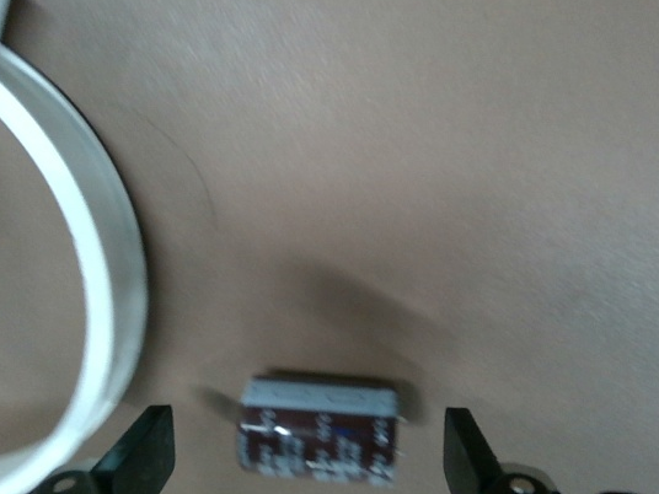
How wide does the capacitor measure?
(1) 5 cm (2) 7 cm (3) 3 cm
(3) 3 cm
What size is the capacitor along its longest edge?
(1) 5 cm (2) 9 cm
(1) 5 cm
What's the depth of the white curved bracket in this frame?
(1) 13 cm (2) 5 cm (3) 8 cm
(1) 13 cm
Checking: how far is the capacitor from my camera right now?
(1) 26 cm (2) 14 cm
(2) 14 cm
